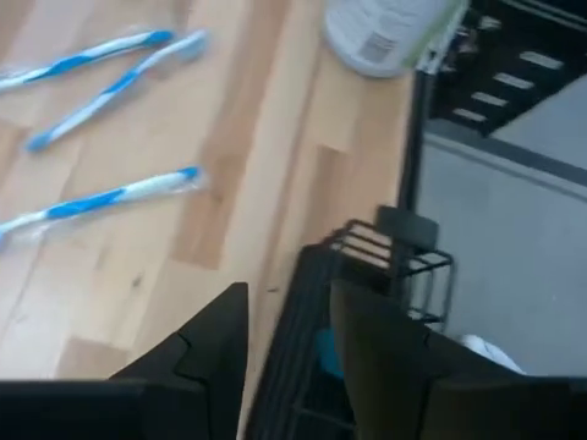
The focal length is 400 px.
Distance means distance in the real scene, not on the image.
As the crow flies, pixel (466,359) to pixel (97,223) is 29.3 cm.
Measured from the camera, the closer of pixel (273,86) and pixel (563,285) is pixel (273,86).
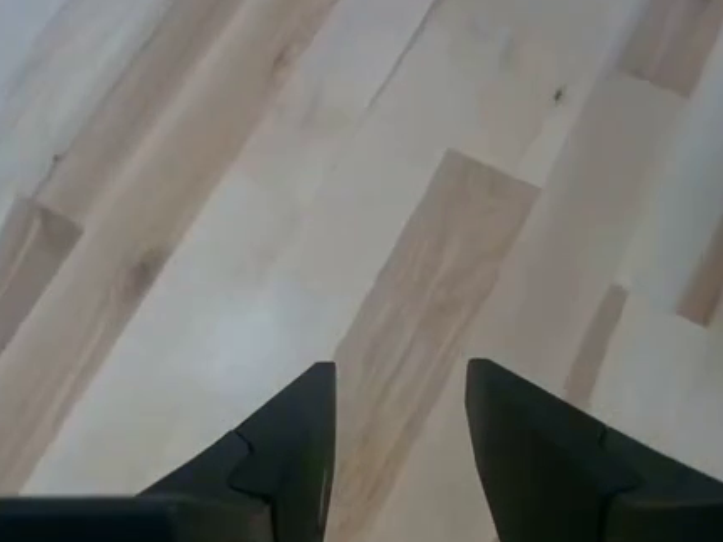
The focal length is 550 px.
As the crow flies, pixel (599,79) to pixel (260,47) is 16.7 cm.
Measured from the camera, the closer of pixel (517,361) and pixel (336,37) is pixel (517,361).
